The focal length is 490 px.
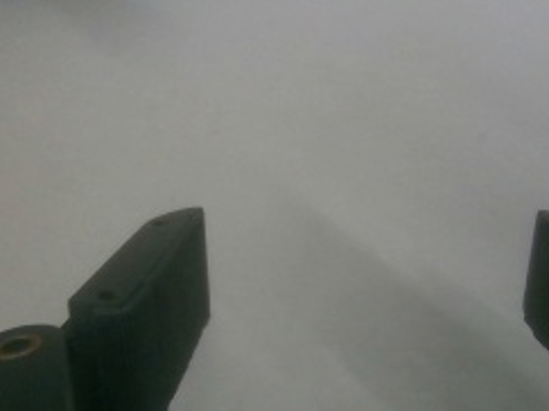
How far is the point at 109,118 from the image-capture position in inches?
7.08

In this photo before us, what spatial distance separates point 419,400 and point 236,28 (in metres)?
0.14

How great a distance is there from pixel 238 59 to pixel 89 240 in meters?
0.08

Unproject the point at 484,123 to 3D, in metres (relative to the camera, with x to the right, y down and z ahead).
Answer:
(0.066, -0.026, 0.148)

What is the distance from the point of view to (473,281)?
5.01 inches

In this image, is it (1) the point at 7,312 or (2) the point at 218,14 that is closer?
(1) the point at 7,312

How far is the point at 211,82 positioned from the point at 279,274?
0.08m

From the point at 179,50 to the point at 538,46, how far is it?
12.8 centimetres

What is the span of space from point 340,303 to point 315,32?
0.10 m

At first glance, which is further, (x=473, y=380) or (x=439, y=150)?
(x=439, y=150)

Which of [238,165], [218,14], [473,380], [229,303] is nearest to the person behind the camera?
[473,380]

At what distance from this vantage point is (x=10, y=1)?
8.76 inches

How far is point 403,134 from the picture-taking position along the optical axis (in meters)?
0.15

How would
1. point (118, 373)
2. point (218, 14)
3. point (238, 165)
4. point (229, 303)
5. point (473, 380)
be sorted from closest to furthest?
point (118, 373) < point (473, 380) < point (229, 303) < point (238, 165) < point (218, 14)

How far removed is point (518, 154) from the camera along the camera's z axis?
5.54 inches

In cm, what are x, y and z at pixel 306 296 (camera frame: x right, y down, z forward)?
(0.9, 2.5, 13.5)

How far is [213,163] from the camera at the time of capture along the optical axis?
0.532 feet

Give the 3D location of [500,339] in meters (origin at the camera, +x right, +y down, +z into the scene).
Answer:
(0.057, 0.034, 0.119)

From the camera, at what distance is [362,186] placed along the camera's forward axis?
0.483 ft

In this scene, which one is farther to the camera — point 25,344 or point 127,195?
point 127,195

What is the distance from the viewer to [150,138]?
0.564 ft

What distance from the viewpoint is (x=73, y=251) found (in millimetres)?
158
